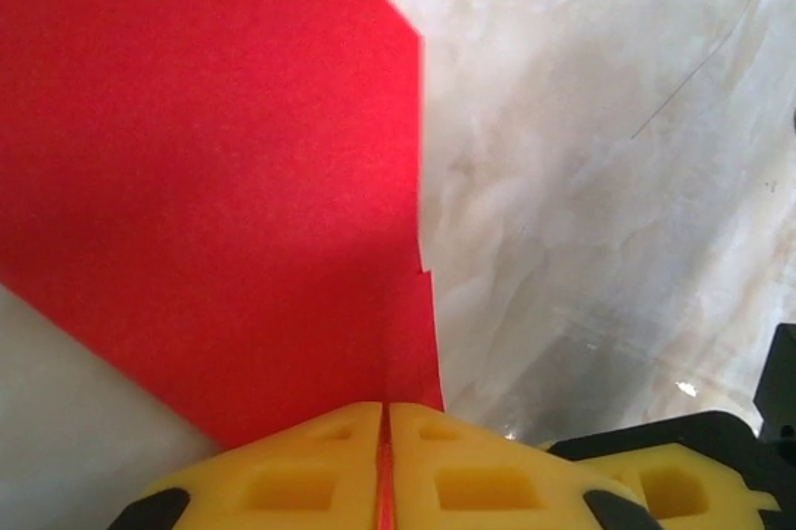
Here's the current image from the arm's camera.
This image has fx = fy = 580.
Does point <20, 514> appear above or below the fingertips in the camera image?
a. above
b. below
b
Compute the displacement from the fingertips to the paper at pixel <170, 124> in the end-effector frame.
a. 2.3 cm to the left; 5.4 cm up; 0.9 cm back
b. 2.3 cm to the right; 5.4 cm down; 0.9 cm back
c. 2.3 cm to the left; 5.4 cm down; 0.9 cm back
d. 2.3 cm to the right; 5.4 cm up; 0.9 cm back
a
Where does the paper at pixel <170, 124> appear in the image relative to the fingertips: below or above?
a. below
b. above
b
